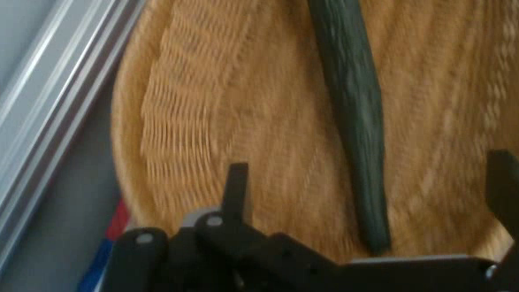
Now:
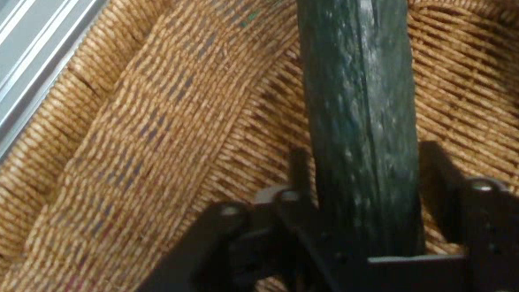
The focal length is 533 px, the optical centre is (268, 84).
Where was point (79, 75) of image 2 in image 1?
out of view
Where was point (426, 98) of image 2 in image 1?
out of view
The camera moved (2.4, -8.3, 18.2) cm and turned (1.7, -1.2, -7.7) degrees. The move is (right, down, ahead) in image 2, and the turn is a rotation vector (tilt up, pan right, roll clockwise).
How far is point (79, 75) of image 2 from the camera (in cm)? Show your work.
Match in image 1: out of view, so can't triangulate
Depth ≈ 19.5 cm
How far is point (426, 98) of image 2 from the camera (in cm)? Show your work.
Match in image 1: out of view, so can't triangulate
Depth ≈ 23.6 cm
